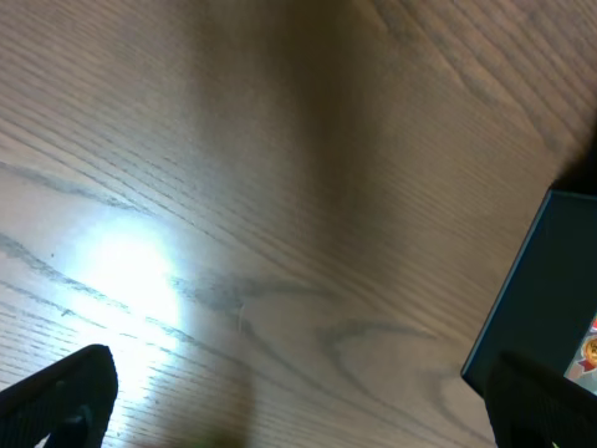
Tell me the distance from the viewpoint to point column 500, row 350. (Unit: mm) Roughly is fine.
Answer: 335 mm.
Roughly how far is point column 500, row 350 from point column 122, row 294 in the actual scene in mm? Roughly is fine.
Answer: 300 mm.
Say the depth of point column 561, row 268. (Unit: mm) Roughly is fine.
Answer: 308 mm.
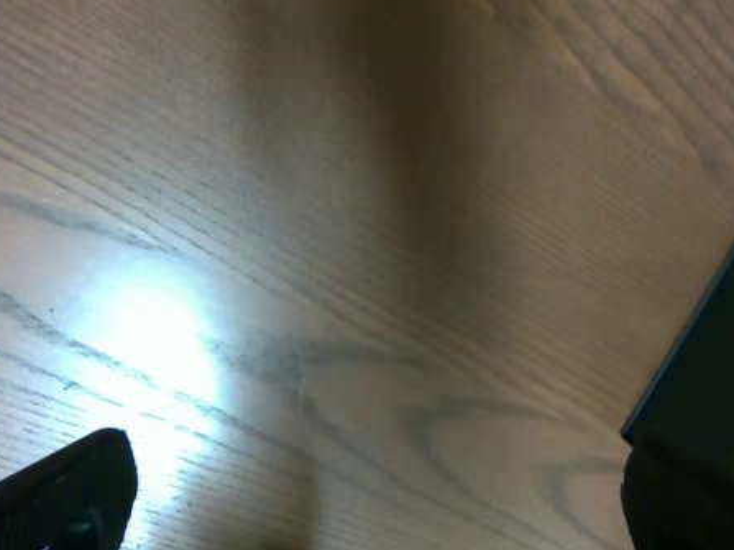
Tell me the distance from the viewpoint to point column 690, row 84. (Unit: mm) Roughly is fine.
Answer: 307 mm.
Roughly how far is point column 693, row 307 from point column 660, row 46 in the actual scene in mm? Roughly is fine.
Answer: 166 mm.
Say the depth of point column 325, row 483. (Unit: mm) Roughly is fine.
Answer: 316 mm.
